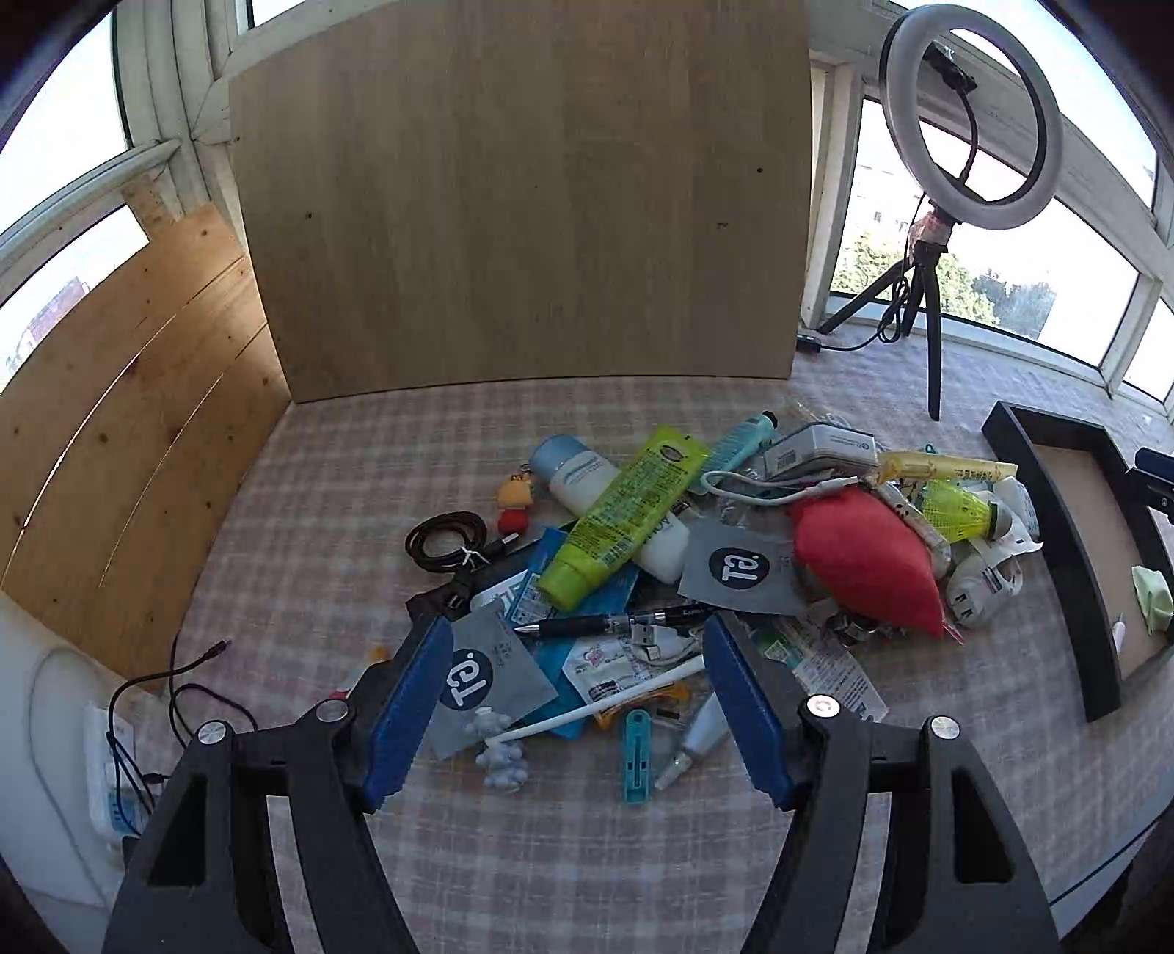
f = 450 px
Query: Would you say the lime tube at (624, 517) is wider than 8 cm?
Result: No.
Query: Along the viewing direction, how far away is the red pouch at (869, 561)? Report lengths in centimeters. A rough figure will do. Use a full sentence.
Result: The camera is separated from the red pouch at (869, 561) by 20 cm.
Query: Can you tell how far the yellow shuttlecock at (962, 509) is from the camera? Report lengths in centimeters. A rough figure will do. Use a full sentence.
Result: The distance from the camera to the yellow shuttlecock at (962, 509) is 23 cm.
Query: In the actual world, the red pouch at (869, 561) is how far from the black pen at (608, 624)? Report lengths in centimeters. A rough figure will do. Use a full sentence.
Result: The Euclidean distance from the red pouch at (869, 561) to the black pen at (608, 624) measures 15 cm.
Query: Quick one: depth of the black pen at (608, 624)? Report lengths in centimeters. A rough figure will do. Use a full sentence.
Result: In camera coordinates, the black pen at (608, 624) has a depth of 25 cm.
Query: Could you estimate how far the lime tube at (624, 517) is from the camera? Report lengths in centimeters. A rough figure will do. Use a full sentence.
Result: Along the camera's viewing axis, the lime tube at (624, 517) is 28 cm out.
